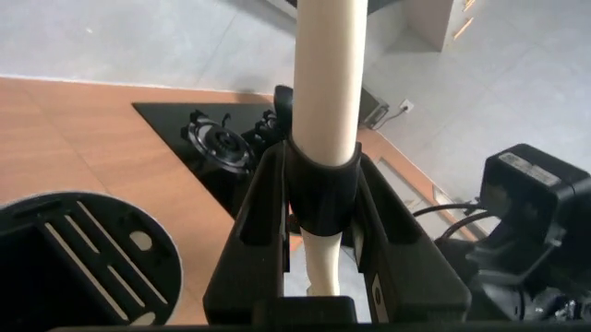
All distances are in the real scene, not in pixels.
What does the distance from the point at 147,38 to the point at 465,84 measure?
5.535ft

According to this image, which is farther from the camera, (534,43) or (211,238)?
(534,43)

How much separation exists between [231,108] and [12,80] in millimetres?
610

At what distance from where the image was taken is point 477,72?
1683mm

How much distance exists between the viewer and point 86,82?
28.01 inches

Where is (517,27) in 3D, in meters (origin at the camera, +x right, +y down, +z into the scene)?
(1.186, -0.757, 1.566)

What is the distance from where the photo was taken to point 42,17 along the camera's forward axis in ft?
1.878

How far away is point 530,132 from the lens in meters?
1.612

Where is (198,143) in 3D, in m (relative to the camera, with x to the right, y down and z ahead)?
(-0.254, -0.069, 0.790)

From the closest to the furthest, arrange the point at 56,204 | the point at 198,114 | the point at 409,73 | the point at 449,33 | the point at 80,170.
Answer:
the point at 56,204 → the point at 80,170 → the point at 198,114 → the point at 449,33 → the point at 409,73

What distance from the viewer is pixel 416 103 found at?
1857 mm

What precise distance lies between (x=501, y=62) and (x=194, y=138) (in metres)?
1.711

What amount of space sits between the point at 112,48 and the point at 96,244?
2.184 ft

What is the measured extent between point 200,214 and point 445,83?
5.566ft

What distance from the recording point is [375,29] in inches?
61.04

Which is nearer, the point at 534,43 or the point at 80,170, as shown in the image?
the point at 80,170

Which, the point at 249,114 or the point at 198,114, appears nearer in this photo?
the point at 198,114

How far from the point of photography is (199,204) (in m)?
0.642

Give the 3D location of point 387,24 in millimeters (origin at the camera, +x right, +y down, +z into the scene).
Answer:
(501, -784, 1604)

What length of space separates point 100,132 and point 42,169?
6.27 inches

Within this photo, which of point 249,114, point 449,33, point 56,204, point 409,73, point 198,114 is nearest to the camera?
point 56,204

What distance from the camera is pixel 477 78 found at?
168.8 cm

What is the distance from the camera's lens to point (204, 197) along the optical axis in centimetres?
67.1
